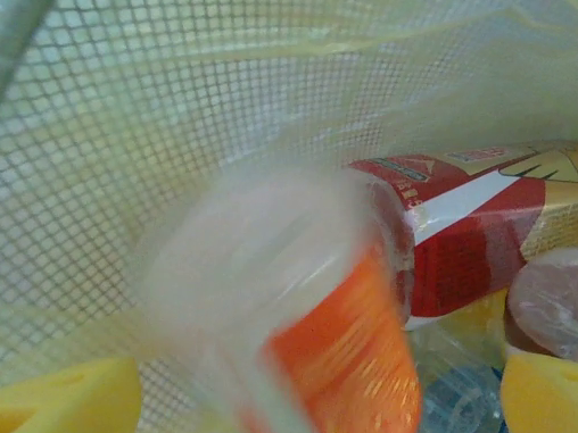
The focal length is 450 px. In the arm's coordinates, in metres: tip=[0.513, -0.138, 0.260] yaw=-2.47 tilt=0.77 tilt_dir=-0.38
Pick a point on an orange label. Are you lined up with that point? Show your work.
Orange label: pixel (335, 392)
Where the gripper would land if lowered straight down: (385, 353)
Gap right in the image ≈ -0.013 m
Gap up in the image ≈ -0.010 m
Image right, in the arm's axes = (cos(yaw), sin(yaw)) = (cos(-2.47), sin(-2.47)) = (-0.783, -0.622)
Image up, in the arm's axes = (-sin(yaw), cos(yaw)) = (0.622, -0.783)
Move = gap right * image right + gap up * image up = -0.013 * (-0.783, -0.622) + (-0.010) * (0.622, -0.783) = (0.004, 0.016) m
Target = tip + move = (0.513, -0.138) + (0.004, 0.016) = (0.517, -0.122) m
Distance to move = sqrt(0.004^2 + 0.016^2) = 0.016 m
Lined up (within 0.02 m)? 0.016 < 0.02, so yes
